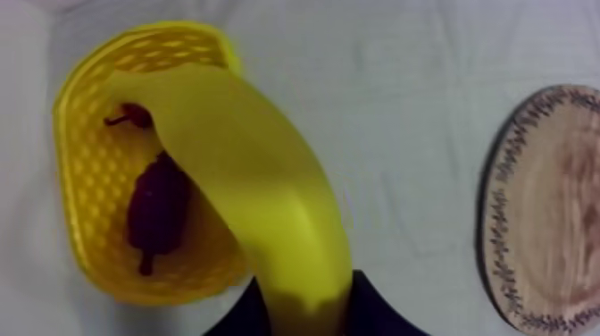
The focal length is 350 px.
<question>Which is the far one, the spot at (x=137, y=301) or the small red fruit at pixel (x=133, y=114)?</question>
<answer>the small red fruit at pixel (x=133, y=114)</answer>
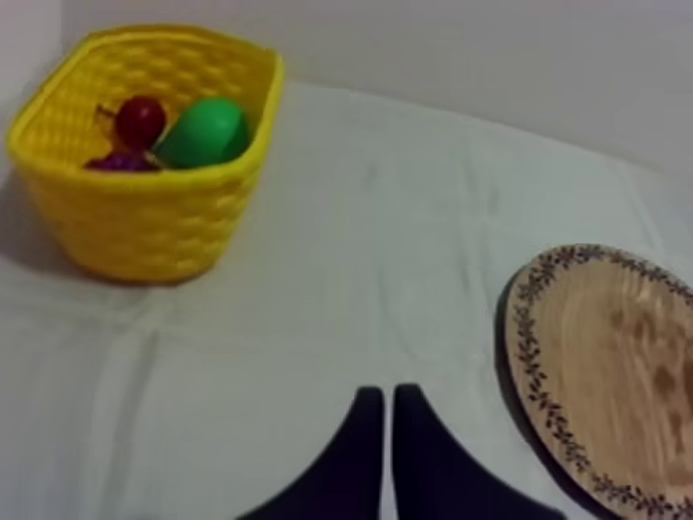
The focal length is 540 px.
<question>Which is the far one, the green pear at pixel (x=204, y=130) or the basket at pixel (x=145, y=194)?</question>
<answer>the green pear</answer>
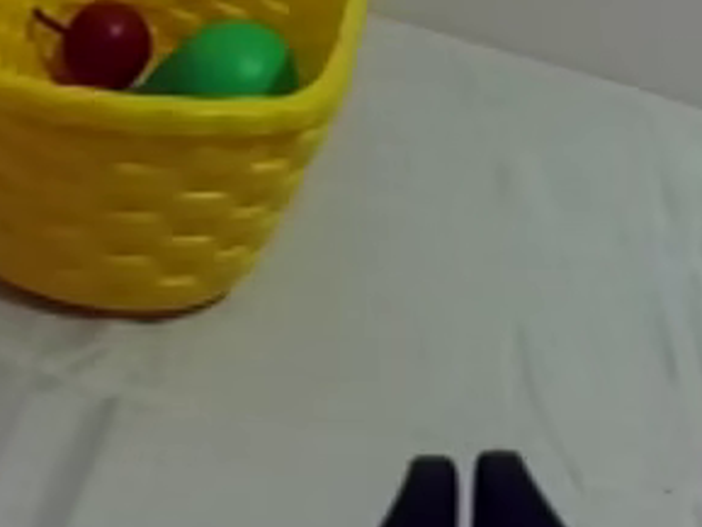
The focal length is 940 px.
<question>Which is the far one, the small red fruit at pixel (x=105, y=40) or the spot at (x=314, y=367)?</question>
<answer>the small red fruit at pixel (x=105, y=40)</answer>
